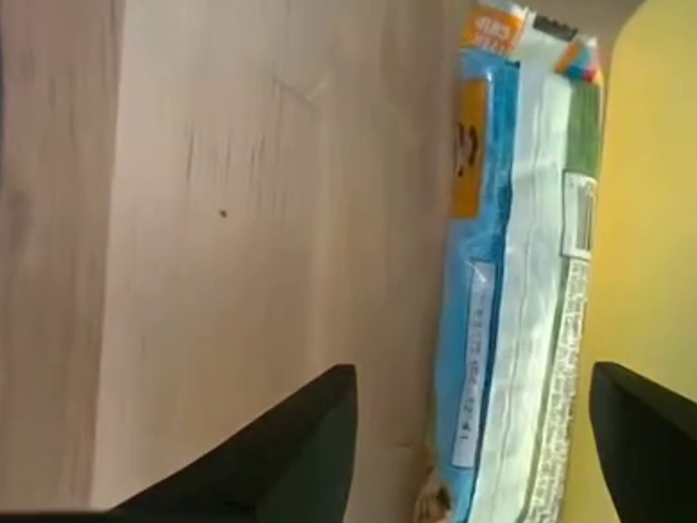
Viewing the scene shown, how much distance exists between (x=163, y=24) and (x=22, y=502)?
0.348ft

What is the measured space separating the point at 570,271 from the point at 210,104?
0.290 feet

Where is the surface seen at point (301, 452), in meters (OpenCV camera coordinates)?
(-0.005, 0.023, 0.071)

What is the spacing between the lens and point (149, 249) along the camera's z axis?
0.132 m

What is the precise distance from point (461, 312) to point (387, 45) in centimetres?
6.7

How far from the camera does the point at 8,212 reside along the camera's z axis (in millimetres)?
130

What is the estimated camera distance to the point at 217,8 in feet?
0.449

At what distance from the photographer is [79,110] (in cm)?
13.2

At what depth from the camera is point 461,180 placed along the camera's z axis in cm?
12.3

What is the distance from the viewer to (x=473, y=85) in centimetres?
12.1

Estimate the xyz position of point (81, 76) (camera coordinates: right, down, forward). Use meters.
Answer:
(-0.056, -0.039, 0.133)

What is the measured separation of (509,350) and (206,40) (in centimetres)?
9.6

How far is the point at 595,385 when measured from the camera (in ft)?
0.314

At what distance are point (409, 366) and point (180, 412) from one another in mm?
52

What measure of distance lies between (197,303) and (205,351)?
1.1 cm

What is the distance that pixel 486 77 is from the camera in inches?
4.69

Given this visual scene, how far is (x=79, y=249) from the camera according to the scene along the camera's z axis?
5.14 inches

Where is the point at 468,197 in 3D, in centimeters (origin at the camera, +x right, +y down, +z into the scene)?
(2.6, -1.3, 12.1)
